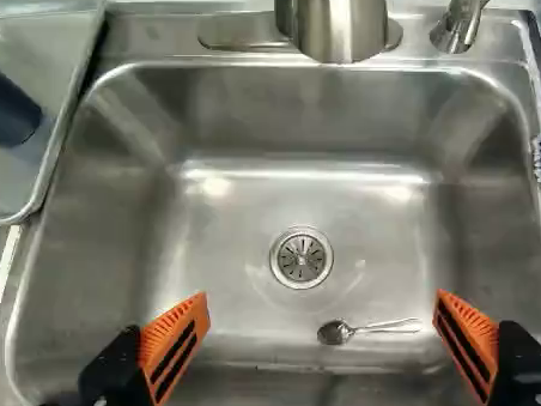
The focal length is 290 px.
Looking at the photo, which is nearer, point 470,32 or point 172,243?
point 470,32

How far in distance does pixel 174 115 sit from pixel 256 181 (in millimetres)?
164

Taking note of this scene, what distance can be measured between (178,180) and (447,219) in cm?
46.0

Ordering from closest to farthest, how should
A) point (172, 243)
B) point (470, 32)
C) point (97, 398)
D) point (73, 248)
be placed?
1. point (97, 398)
2. point (470, 32)
3. point (73, 248)
4. point (172, 243)

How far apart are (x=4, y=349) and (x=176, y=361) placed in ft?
0.898

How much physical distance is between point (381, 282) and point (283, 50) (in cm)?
36.4

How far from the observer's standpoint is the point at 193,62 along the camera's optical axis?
403mm

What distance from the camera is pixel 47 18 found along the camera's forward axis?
1.543ft

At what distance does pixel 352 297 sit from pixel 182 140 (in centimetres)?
39.0

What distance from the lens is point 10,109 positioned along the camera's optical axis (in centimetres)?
36.5

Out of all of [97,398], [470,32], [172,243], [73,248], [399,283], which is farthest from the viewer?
[172,243]

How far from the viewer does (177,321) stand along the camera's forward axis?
149 millimetres

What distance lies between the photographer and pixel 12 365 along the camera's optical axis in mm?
304

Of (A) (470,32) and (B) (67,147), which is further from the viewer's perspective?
(B) (67,147)

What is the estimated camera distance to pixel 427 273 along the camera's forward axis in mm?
416

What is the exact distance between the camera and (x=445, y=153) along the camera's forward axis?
1.389 ft

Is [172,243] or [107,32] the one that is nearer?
[107,32]

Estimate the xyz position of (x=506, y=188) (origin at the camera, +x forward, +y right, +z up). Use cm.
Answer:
(30.4, 28.1, 1.9)

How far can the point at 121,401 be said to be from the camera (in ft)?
0.360

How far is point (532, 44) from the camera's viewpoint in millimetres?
334

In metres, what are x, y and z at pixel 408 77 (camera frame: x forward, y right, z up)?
(0.360, 0.177, 0.161)

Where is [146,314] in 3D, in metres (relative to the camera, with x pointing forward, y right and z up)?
(0.466, -0.190, -0.175)

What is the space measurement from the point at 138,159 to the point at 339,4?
0.412m
